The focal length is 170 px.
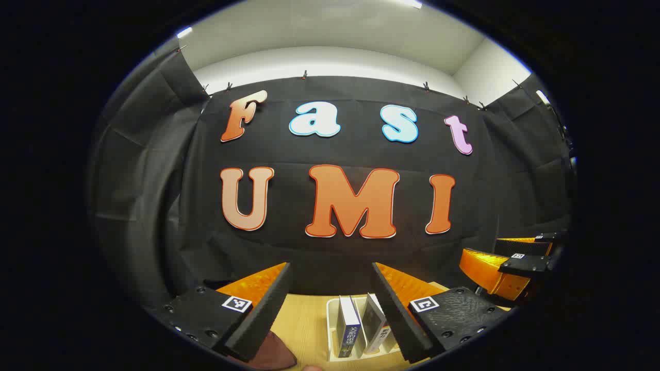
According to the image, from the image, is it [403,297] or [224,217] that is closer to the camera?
[403,297]

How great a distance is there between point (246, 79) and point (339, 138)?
81.2 centimetres

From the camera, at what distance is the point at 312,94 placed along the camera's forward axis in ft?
2.297

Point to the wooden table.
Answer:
(304, 319)

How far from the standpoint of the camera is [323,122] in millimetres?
686

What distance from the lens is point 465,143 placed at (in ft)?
2.177

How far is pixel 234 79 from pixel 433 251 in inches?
65.67

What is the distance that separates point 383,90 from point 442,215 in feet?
2.606

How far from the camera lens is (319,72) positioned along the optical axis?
72.8 cm

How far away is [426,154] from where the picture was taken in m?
0.672

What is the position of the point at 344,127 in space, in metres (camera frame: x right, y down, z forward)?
(0.072, -0.315, 0.685)

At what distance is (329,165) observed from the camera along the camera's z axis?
65.7cm

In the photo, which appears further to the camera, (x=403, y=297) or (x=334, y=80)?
(x=334, y=80)

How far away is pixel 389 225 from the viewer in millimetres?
639

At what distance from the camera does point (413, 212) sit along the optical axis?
644 mm

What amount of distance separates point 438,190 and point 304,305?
86.6cm

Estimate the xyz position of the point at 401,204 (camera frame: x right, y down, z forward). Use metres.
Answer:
(0.311, 0.072, 0.648)

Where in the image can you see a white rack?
(332, 314)
